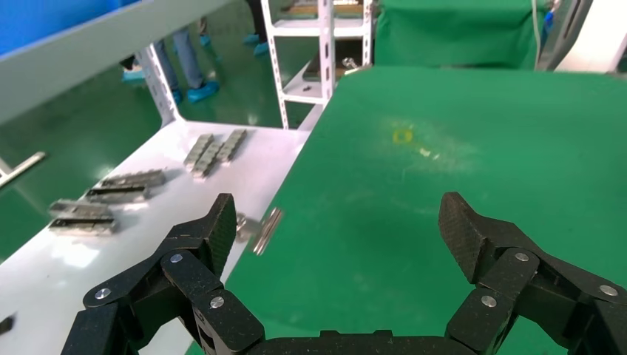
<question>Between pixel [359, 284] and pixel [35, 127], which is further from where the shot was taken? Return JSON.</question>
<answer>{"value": "pixel [35, 127]"}</answer>
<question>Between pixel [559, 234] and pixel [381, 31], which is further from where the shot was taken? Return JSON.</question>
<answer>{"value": "pixel [381, 31]"}</answer>
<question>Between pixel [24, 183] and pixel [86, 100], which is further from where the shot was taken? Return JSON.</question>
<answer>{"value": "pixel [86, 100]"}</answer>
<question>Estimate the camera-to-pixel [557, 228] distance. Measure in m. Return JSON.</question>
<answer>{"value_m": 0.38}</answer>
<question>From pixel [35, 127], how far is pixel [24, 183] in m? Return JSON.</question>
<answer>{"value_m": 0.80}</answer>
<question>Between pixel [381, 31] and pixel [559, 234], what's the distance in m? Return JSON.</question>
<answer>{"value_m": 1.07}</answer>
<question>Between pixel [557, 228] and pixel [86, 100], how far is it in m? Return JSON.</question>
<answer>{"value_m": 3.58}</answer>
